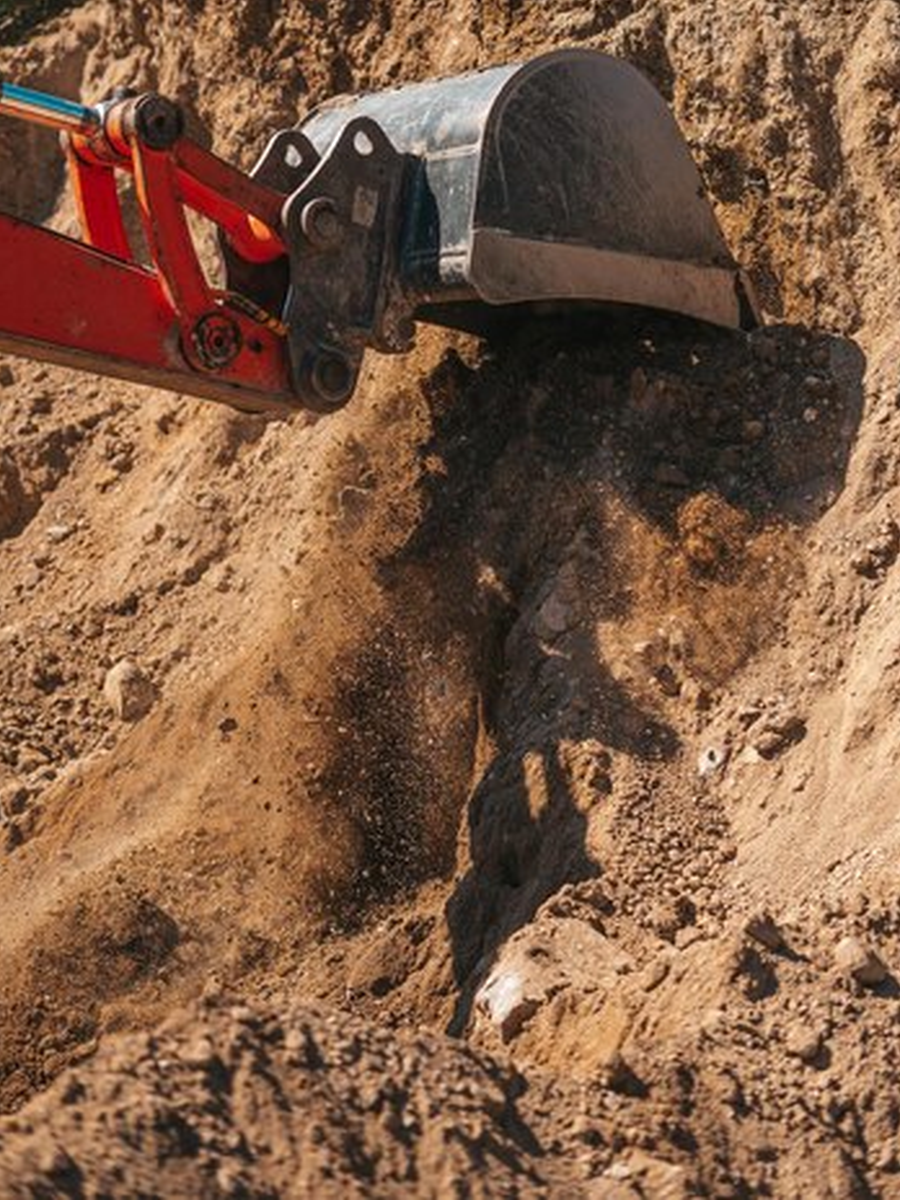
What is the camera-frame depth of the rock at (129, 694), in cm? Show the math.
Opposite edges: (112, 665), (144, 716)
Actual span across the line of sight ≈ 21.9 cm
Span in pixels = √((144 - 112)² + (716 - 665)²) = 60 px
Focal length ≈ 2380 px
Distance = focal length · actual span / span in pixels = 2380 · 21.9 / 60 = 868.7 cm
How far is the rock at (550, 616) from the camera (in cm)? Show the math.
Opposite edges: (552, 593), (552, 638)
Actual span across the line of sight ≈ 15.5 cm
Span in pixels = 638 - 593 = 45 px
Distance = focal length · actual span / span in pixels = 2380 · 15.5 / 45 = 819.8 cm
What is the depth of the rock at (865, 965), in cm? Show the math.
Opposite edges: (837, 943), (884, 984)
Actual span across the line of sight ≈ 16.0 cm
Span in pixels = √((884 - 837)² + (984 - 943)²) = 62 px
Distance = focal length · actual span / span in pixels = 2380 · 16.0 / 62 = 614.2 cm
